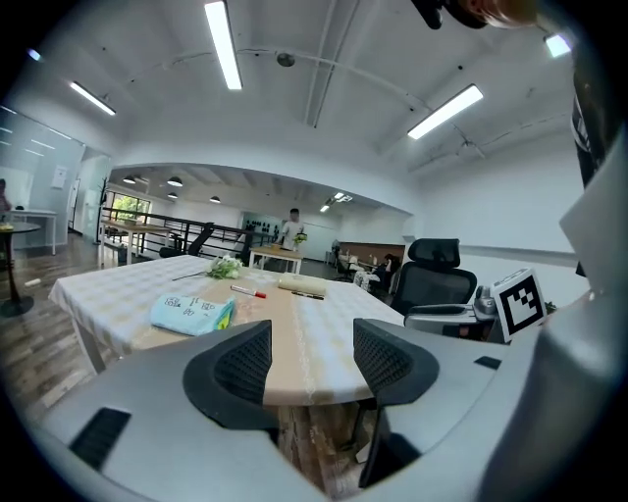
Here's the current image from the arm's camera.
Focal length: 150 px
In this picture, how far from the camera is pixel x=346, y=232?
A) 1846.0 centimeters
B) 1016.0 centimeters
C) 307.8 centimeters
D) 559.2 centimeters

D)

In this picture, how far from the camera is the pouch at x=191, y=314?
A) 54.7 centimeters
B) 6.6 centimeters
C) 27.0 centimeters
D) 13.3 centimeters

C)

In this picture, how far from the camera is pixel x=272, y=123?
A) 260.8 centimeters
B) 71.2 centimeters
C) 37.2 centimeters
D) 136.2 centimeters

A)

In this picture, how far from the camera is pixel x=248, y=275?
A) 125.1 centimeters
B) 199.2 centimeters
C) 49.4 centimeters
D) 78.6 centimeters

D)

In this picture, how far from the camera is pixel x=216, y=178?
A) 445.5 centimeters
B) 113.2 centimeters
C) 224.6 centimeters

A)

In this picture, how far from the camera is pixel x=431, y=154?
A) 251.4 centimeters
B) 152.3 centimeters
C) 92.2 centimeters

A)

